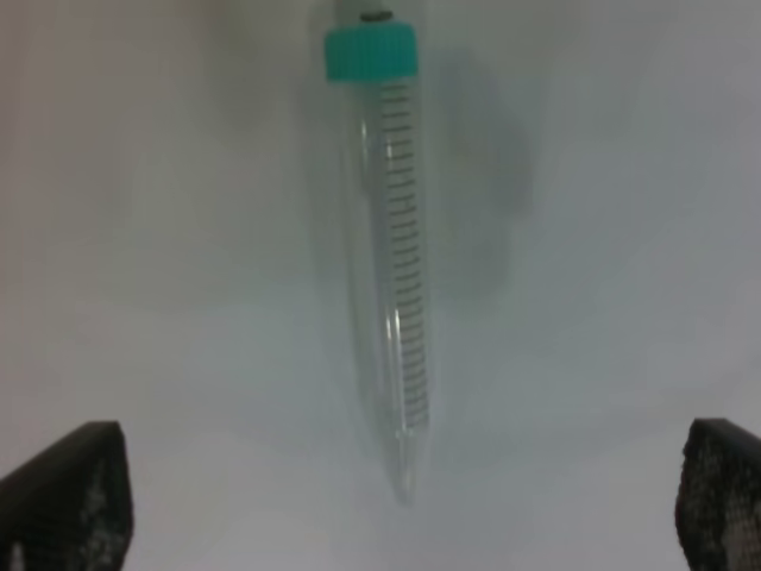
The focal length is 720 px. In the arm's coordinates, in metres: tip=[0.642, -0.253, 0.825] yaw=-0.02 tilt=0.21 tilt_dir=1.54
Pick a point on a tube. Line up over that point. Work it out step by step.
Tube: pixel (387, 274)
Where the gripper would land: (382, 342)
Offset right in the picture ≈ 0.001 m
Offset up in the picture ≈ 0.019 m
Picture right, in the arm's axes = (cos(yaw), sin(yaw)) = (cos(-0.02), sin(-0.02)) = (1.000, -0.020)
Picture up, in the arm's axes = (-sin(yaw), cos(yaw)) = (0.020, 1.000)
Move = offset right × picture right + offset up × picture up = 0.001 × (1.000, -0.020) + 0.019 × (0.020, 1.000) = (0.001, 0.019) m
Target = tip + move = (0.642, -0.253) + (0.001, 0.019) = (0.643, -0.234) m
Distance to move = √(0.001² + 0.019²) = 0.019 m
Lined up before the move (within 0.02 m)? 0.019 < 0.02, so yes
